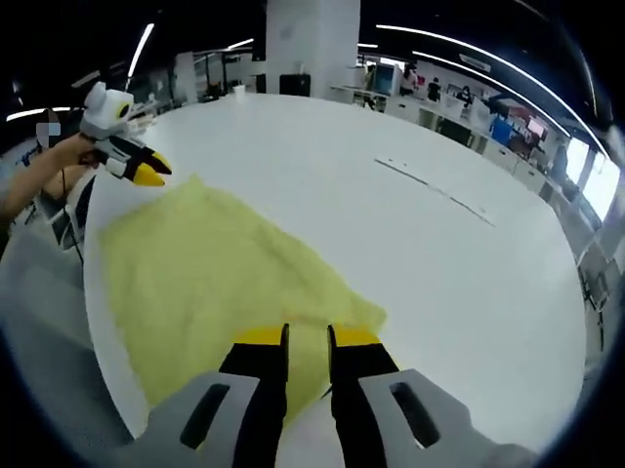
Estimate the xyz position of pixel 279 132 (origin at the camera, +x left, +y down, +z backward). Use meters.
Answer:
(0.080, -0.285, -0.522)

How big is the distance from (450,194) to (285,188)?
0.32m

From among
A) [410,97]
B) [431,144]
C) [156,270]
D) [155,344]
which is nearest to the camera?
[155,344]

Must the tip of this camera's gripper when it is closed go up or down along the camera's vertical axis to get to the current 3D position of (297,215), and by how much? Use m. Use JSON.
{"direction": "up", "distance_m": 0.079}

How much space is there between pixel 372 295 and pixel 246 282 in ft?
0.41

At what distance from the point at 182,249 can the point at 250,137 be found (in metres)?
0.38

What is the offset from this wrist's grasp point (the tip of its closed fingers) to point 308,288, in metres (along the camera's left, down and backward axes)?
(0.012, -0.005, -0.063)

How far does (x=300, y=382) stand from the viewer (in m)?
0.13

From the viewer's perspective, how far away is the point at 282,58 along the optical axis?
7.168 ft

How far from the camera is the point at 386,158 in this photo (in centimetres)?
42.2

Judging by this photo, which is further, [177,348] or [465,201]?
[465,201]

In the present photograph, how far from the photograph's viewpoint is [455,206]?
1.011 ft

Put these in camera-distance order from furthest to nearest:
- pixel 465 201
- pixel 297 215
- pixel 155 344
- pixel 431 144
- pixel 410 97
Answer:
pixel 410 97, pixel 431 144, pixel 465 201, pixel 297 215, pixel 155 344

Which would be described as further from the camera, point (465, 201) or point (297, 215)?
point (465, 201)

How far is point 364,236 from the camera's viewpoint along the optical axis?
9.67 inches

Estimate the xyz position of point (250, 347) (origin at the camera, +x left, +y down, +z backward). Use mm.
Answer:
(27, 52, -82)

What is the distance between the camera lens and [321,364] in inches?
5.53

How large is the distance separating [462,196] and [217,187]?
47.1 centimetres

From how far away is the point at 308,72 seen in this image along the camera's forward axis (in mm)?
2149

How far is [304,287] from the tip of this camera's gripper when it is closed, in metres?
0.07

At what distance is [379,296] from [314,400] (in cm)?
11.4

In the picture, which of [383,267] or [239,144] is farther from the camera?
[239,144]

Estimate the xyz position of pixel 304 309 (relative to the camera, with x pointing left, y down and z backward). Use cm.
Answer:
(0.4, 6.7, -17.6)

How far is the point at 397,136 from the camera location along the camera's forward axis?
22.12 inches

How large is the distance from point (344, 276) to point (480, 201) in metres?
0.38

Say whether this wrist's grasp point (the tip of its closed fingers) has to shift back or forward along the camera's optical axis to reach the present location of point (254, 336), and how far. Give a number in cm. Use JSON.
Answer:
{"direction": "back", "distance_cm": 3.6}

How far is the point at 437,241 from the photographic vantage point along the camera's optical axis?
9.57 inches
